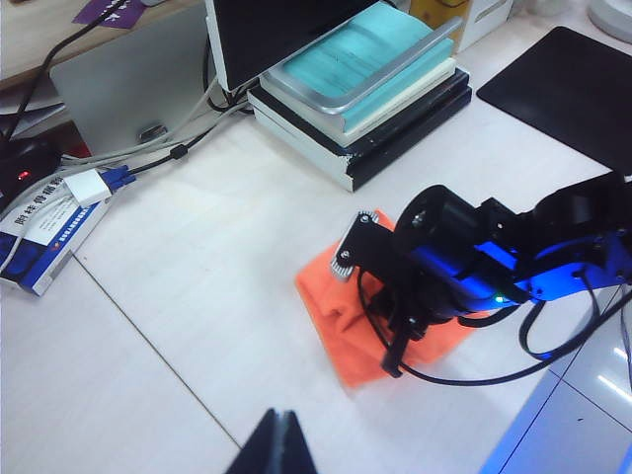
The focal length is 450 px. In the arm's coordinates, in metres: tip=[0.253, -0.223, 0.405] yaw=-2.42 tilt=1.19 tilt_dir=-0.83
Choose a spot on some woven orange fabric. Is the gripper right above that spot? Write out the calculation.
Woven orange fabric: at (352, 345)
Going straight down, the gripper lands: below the image
Error right in the image ~ 0.027 m
Error up in the image ~ 0.185 m
Image right, in the arm's axes = (cos(yaw), sin(yaw)) = (cos(-2.42), sin(-2.42)) = (-0.751, -0.661)
Image up, in the arm's axes = (-sin(yaw), cos(yaw)) = (0.661, -0.751)
Move = error right * image right + error up * image up = 0.027 * (-0.751, -0.661) + 0.185 * (0.661, -0.751) = (0.102, -0.157) m
Target = tip + move = (0.253, -0.223) + (0.102, -0.157) = (0.355, -0.380) m
Distance to move = sqrt(0.102**2 + (-0.157)**2) = 0.187 m
Lined up (within 0.02 m)? 0.187 >= 0.02, so no
